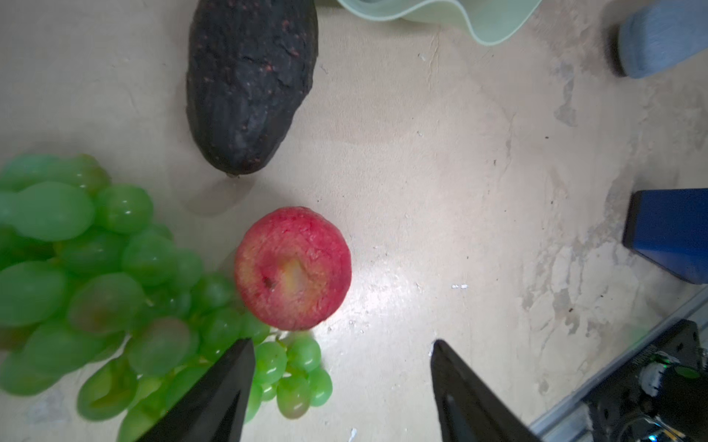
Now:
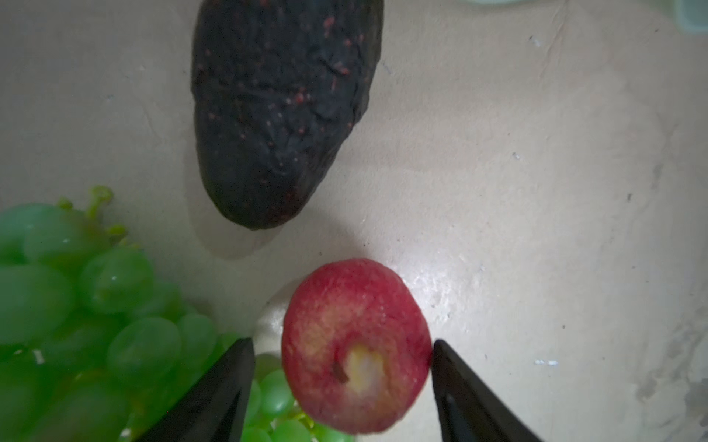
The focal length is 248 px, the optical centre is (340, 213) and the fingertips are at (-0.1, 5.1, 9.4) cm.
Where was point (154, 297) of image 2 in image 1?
[152, 229]
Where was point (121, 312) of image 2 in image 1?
[127, 233]
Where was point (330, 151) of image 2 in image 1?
[289, 111]
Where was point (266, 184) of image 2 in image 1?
[245, 130]
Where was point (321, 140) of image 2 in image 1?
[282, 100]
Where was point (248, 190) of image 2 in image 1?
[233, 133]
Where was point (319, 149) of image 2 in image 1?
[282, 107]
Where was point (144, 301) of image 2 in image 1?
[145, 228]
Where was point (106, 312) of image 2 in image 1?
[116, 229]
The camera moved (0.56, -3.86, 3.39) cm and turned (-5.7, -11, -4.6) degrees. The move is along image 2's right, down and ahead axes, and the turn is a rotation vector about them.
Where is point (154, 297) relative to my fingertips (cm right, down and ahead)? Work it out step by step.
In image 1: (152, 229)
Lens distortion: small
Without the rotation = (152, 229) rotated by (5.7, 11, 4.6) degrees = (218, 192)
Parallax in y = 192 - 297 = -105 px
Pixels from centre = 192 - 213 = -21 px
Depth = (focal length · move down - pixels from centre · move ahead) / parallax = (248 · (-3.86) - (-21) · 3.39) / (-105) = (-957.28 - (-71.19)) / (-105) = -886.09 / (-105) = 8.4 cm
Right of the camera ≈ -6.3 cm
Down from the camera ≈ 2.7 cm
From the fingertips = (right, down, depth) - fingertips = (-6.3, 2.7, 8.4) - (-0.1, 5.1, 9.4) = (-6.2, -2.4, -1.0) cm
Would closing now pinch that exact spot? no
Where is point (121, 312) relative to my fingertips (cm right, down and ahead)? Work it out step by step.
In image 1: (127, 233)
Lens distortion: small
Without the rotation = (127, 233) rotated by (5.7, 11, 4.6) degrees = (199, 194)
Parallax in y = 194 - 312 = -118 px
Pixels from centre = 194 - 213 = -19 px
Depth = (focal length · move down - pixels from centre · move ahead) / parallax = (248 · (-3.86) - (-19) · 3.39) / (-118) = (-957.28 - (-64.41)) / (-118) = -892.87 / (-118) = 7.6 cm
Right of the camera ≈ -6.7 cm
Down from the camera ≈ 2.8 cm
From the fingertips = (right, down, depth) - fingertips = (-6.7, 2.8, 7.6) - (-0.1, 5.1, 9.4) = (-6.6, -2.3, -1.8) cm
Would closing now pinch that exact spot? no
